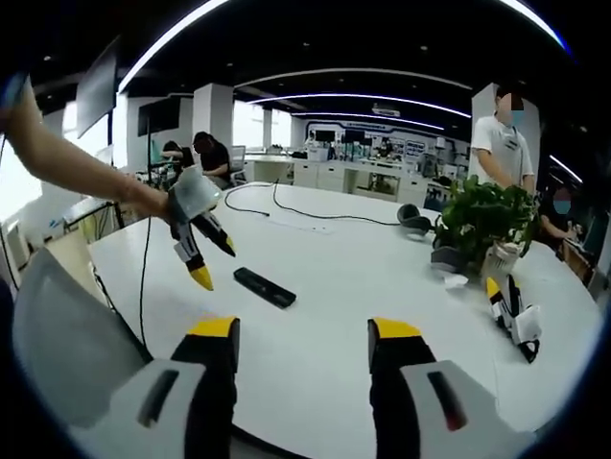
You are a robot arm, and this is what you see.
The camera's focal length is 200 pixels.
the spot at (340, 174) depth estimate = 2.692 metres.
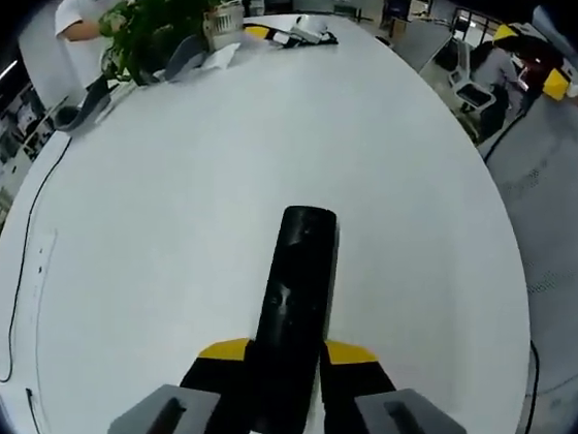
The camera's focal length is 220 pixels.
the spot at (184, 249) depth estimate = 0.151 metres.
